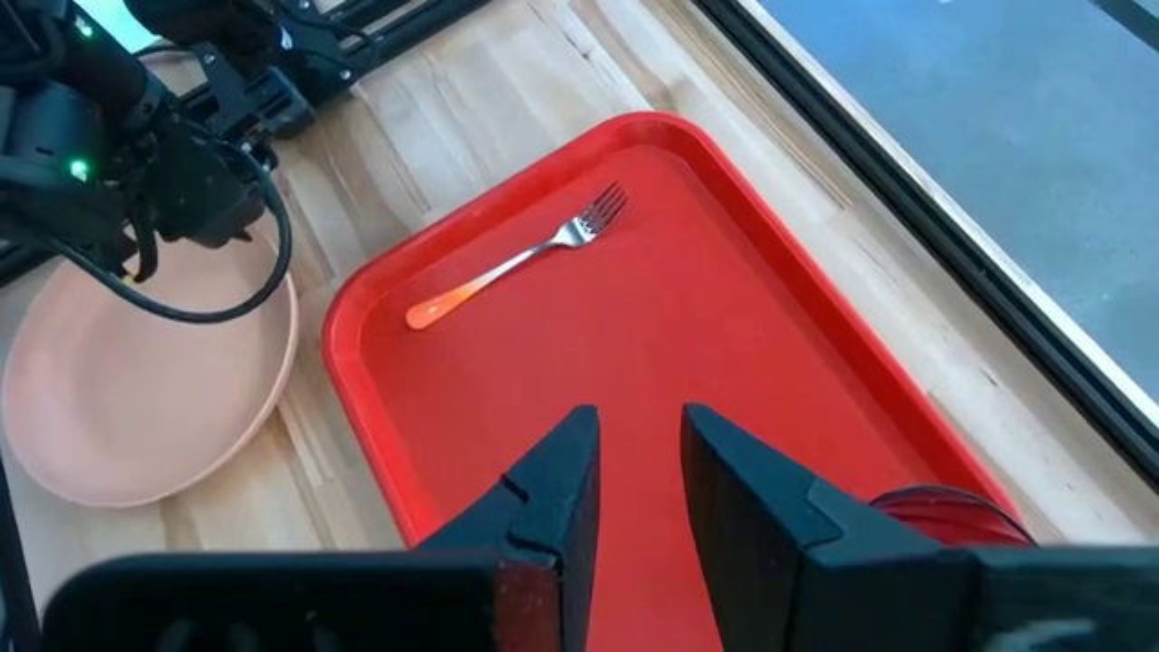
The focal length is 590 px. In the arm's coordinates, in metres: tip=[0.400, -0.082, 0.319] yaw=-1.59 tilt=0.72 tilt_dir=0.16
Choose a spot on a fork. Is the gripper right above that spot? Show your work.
Fork: pixel (582, 229)
Where the gripper would land: (678, 512)
Gap right in the image ≈ -0.067 m
Gap up in the image ≈ 0.220 m
Image right, in the arm's axes = (cos(yaw), sin(yaw)) = (cos(-1.59), sin(-1.59)) = (-0.019, -1.000)
Image up, in the arm's axes = (-sin(yaw), cos(yaw)) = (1.000, -0.019)
Move = gap right × image right + gap up × image up = -0.067 × (-0.019, -1.000) + 0.220 × (1.000, -0.019) = (0.221, 0.063) m
Target = tip + move = (0.400, -0.082) + (0.221, 0.063) = (0.621, -0.019) m
Distance to move = √(0.221² + 0.063²) = 0.230 m
Lined up (within 0.02 m)? 0.230 ≥ 0.02, so no
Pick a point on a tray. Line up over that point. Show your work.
Tray: pixel (665, 317)
Where the gripper would land: (678, 512)
Gap right in the image ≈ -0.003 m
Gap up in the image ≈ 0.142 m
Image right, in the arm's axes = (cos(yaw), sin(yaw)) = (cos(-1.59), sin(-1.59)) = (-0.019, -1.000)
Image up, in the arm's axes = (-sin(yaw), cos(yaw)) = (1.000, -0.019)
Move = gap right × image right + gap up × image up = -0.003 × (-0.019, -1.000) + 0.142 × (1.000, -0.019) = (0.142, 0.000) m
Target = tip + move = (0.400, -0.082) + (0.142, 0.000) = (0.542, -0.082) m
Distance to move = √(0.142² + 0.000²) = 0.142 m
Lined up before moving (within 0.02 m)? 0.142 ≥ 0.02, so no
